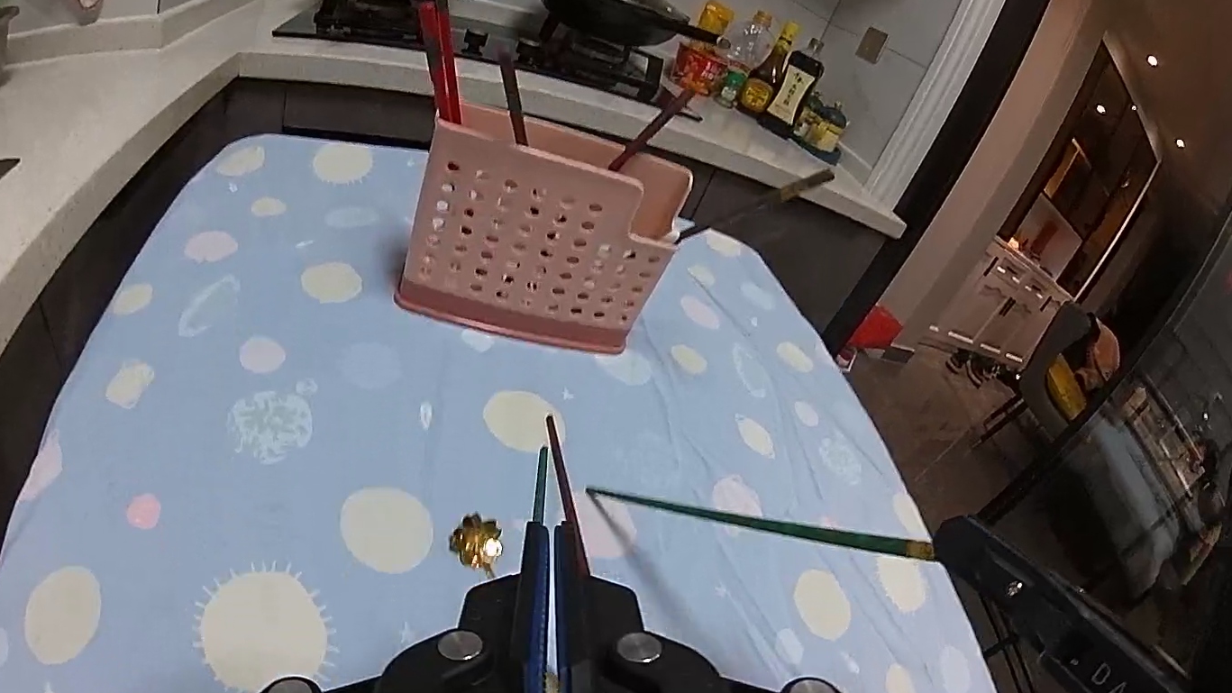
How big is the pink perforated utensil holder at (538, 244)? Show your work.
Actual size ≈ 15.9 cm
Opposite edges: (517, 337), (569, 129)
Apparent size = √((569 − 517)² + (337 − 129)²) = 214 px
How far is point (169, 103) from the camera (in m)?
0.417
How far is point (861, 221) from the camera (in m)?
1.000
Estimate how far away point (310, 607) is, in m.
0.230
